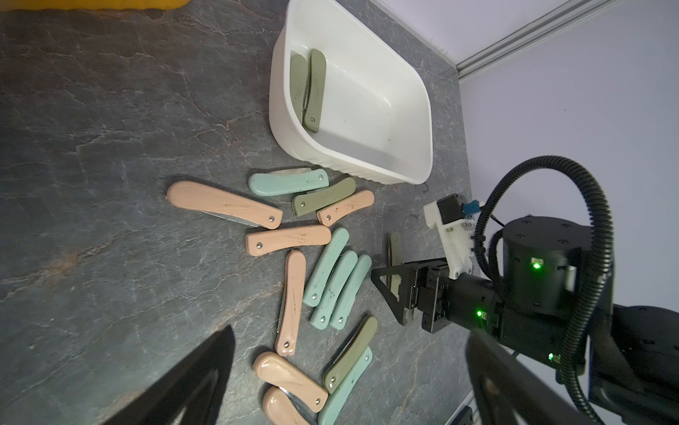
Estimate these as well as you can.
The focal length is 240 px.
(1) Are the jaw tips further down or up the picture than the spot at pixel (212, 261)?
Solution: The jaw tips are further down in the picture.
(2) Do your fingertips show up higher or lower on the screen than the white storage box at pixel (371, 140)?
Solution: The fingertips are lower in the picture.
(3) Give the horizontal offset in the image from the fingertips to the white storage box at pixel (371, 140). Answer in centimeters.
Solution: That's 4.6 cm to the right.
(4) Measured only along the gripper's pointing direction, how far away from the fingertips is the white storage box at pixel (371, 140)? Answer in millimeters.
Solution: Around 314 mm forward.
